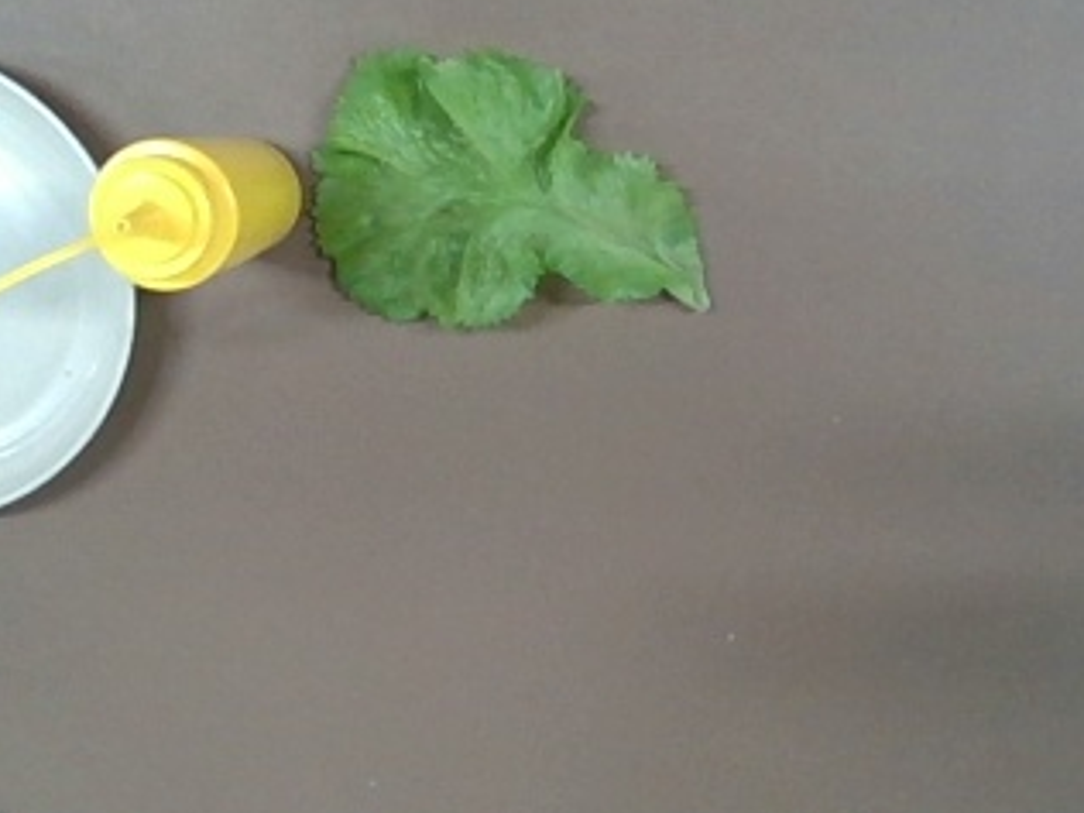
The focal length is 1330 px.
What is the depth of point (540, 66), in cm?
54.0
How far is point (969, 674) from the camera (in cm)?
58.2
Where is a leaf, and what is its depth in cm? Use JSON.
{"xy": [464, 190], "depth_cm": 54.2}
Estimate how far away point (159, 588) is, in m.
0.586
